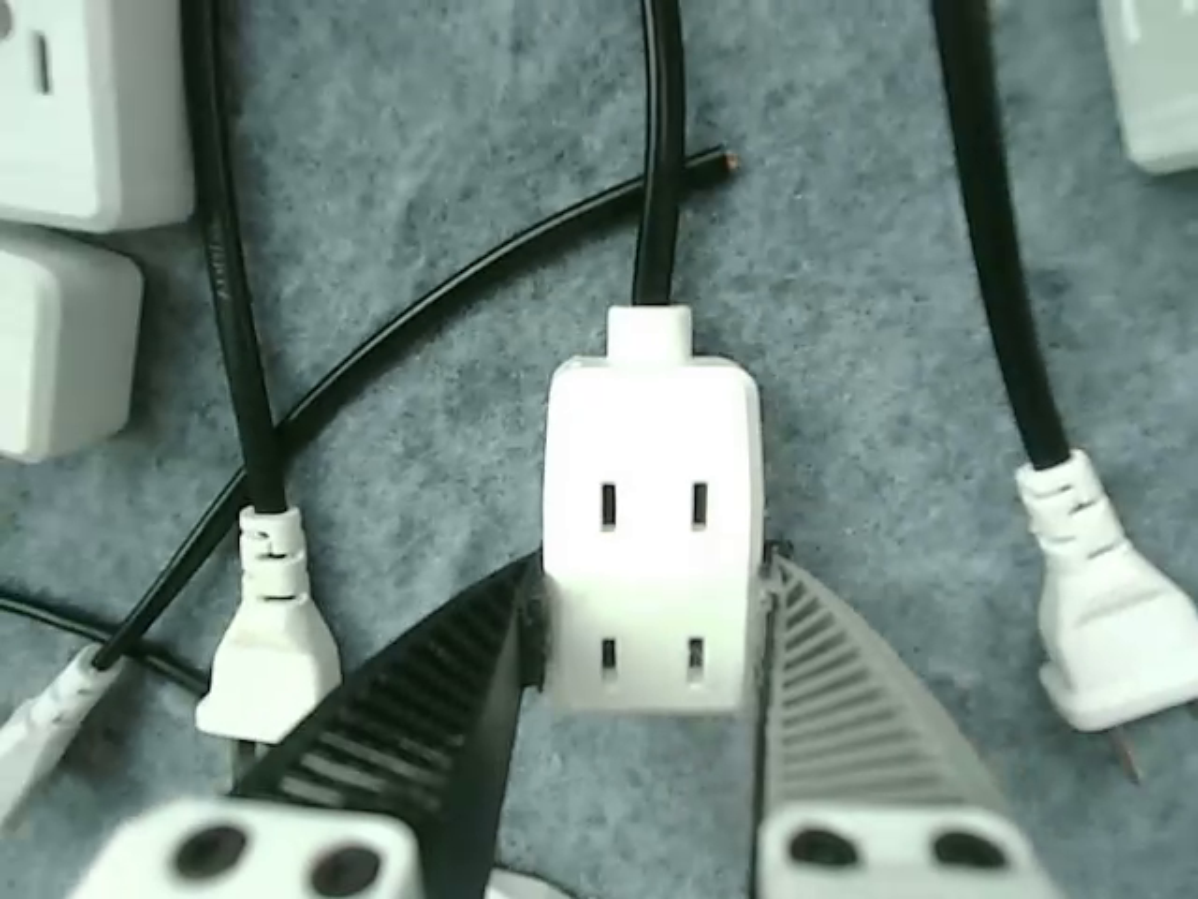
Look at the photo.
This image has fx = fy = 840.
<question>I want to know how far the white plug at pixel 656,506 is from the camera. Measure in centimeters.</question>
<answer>It's about 11.0 centimeters away.</answer>
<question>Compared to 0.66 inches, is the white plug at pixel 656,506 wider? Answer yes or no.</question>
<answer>yes</answer>
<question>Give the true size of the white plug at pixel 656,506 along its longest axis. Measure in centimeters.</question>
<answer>Maybe 5.5 centimeters.</answer>
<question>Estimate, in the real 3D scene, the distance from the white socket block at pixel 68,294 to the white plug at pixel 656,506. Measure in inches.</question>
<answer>Close to 3.3 inches.</answer>
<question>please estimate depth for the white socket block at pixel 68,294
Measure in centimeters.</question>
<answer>That's 11.5 centimeters.</answer>
